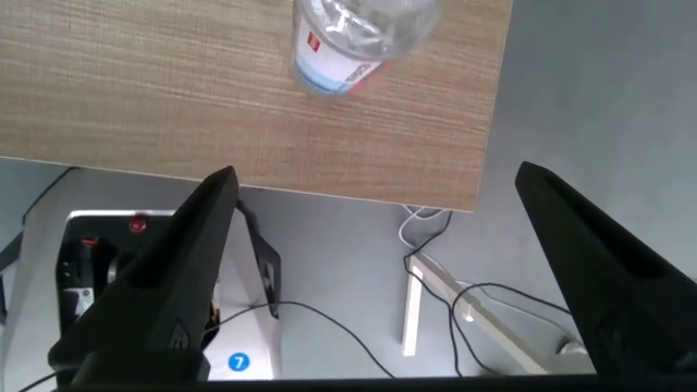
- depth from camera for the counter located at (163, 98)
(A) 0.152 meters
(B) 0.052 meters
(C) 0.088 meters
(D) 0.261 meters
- (D)
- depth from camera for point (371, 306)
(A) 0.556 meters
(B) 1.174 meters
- (B)
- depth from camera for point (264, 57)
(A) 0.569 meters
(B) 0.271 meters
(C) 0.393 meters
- (B)
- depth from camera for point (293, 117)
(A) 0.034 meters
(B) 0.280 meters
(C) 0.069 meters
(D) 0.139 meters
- (B)
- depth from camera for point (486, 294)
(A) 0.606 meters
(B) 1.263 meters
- (B)
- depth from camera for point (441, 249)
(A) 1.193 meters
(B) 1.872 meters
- (A)
